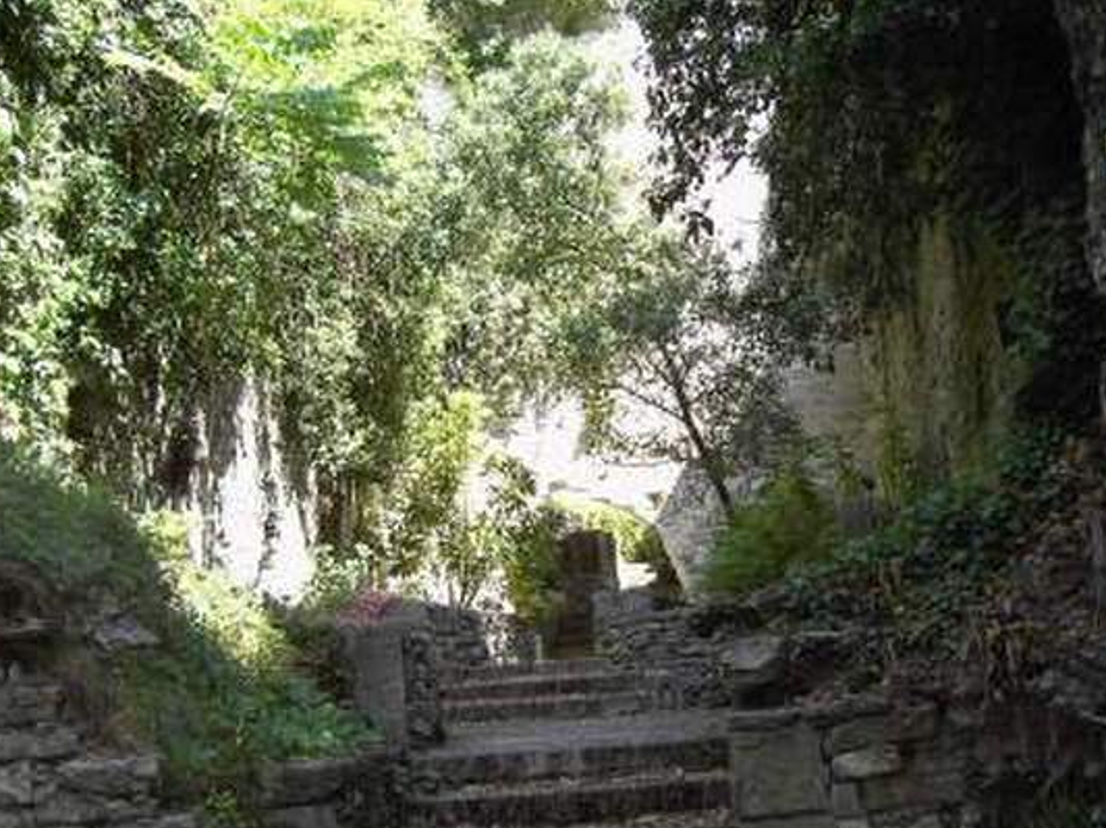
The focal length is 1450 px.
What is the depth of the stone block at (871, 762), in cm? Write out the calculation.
Opposite edges: (831, 771), (901, 756)
Real size ≈ 24.7 cm
Size in pixels = √((901 − 831)² + (771 − 756)²) = 72 px
Depth = focal length × real size / size in pixels = 1450 × 24.7 / 72 = 497.4 cm
